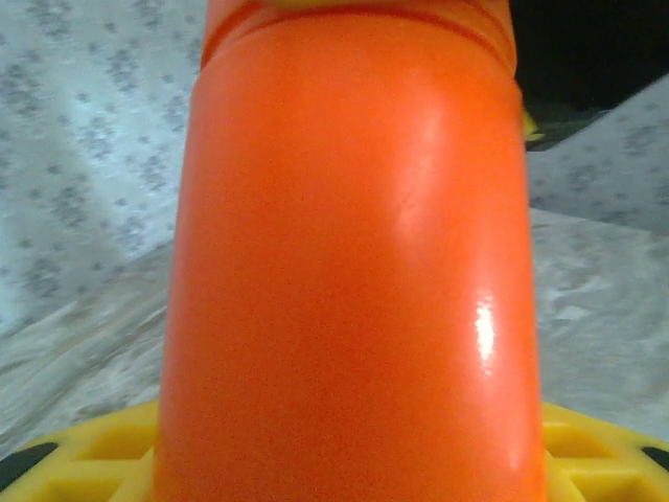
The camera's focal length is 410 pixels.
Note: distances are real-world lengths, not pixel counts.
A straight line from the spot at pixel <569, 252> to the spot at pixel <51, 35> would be sixty-four centimetres long.
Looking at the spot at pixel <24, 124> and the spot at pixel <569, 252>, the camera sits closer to the spot at pixel <24, 124>.
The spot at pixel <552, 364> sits thirty-seven centimetres from the camera.
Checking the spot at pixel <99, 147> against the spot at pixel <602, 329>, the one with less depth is the spot at pixel <602, 329>.
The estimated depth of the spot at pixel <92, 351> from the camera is forty-one centimetres.
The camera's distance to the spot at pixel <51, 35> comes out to forty-two centimetres.
